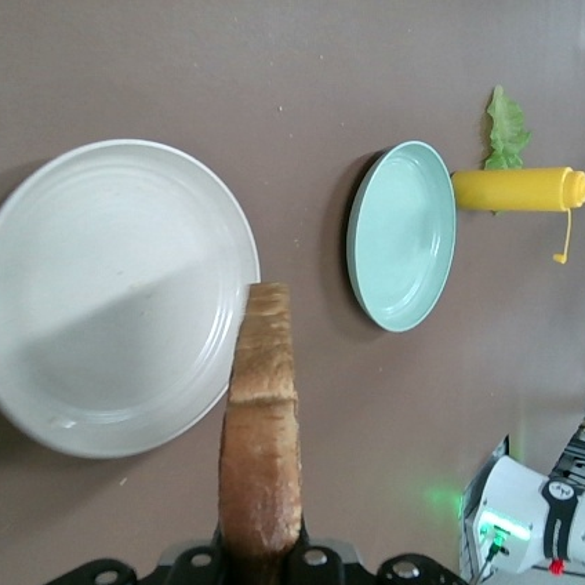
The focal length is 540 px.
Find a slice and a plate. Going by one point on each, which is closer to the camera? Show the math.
Slice: at (262, 435), depth ≈ 12.2 cm
Plate: at (102, 294), depth ≈ 34.3 cm
Comparison: 12.2 < 34.3
Closer: slice
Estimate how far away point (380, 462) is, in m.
0.665
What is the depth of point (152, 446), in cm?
36.7
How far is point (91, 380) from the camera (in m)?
0.344
